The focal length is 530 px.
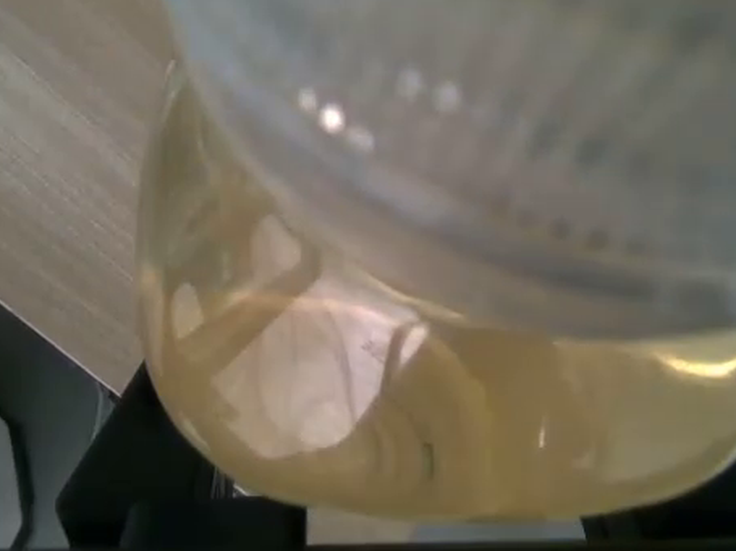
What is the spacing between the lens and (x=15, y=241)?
33.7 cm

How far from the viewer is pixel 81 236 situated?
14.05 inches

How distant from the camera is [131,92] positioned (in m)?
0.40

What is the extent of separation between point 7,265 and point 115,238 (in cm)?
6.9

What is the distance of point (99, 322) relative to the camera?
34.7cm

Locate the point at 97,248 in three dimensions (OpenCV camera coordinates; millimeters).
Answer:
(-189, -19, 359)

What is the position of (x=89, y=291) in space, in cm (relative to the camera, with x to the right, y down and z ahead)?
(-19.0, 1.1, 35.0)

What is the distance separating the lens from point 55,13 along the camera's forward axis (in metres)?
0.39

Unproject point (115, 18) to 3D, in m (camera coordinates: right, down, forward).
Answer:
(-0.203, -0.207, 0.410)

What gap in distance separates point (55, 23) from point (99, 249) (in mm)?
185

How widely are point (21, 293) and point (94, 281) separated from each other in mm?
44

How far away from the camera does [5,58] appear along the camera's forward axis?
0.36m

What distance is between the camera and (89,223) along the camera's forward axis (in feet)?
1.19

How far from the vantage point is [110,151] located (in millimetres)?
382

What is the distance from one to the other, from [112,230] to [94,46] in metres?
0.15

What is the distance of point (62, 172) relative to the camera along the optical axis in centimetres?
36.2
